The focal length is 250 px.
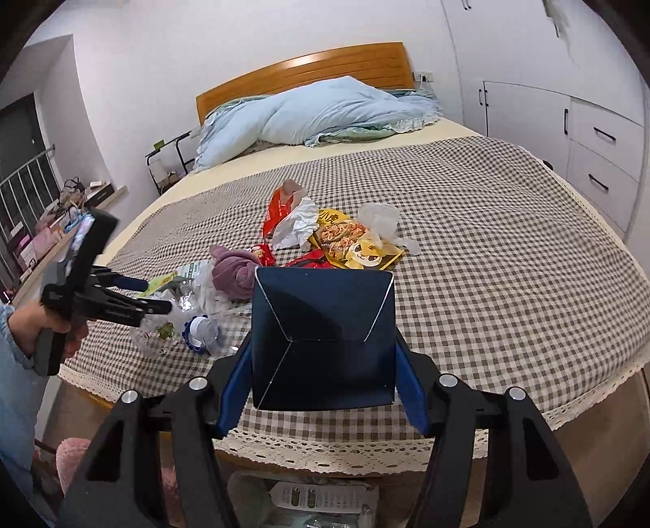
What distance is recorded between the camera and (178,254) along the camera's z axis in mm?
548

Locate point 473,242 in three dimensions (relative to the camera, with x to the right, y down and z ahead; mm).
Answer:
(236, -42, 343)

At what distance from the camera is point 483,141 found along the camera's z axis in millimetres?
538

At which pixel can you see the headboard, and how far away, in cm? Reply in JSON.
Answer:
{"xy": [309, 66], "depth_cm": 144.3}

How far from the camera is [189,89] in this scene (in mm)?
1550

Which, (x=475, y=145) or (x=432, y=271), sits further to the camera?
(x=475, y=145)

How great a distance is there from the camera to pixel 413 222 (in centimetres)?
40.8

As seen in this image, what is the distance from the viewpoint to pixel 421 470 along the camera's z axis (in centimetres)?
15.6

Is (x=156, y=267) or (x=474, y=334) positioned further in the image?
(x=156, y=267)

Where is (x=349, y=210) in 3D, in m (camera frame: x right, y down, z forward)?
(0.051, -0.118, 0.493)

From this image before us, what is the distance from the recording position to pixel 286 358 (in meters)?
0.099

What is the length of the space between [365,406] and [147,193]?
2360 mm

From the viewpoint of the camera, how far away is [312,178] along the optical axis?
0.707 meters

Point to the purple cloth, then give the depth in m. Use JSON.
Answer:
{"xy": [236, 272], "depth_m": 0.343}

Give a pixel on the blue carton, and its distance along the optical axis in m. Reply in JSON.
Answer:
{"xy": [322, 340], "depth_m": 0.102}

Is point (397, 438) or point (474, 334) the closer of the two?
point (397, 438)

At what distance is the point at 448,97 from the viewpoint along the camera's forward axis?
150.5cm

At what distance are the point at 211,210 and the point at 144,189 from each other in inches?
63.60

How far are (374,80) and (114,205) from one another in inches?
87.90

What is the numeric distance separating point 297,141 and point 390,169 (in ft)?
2.296
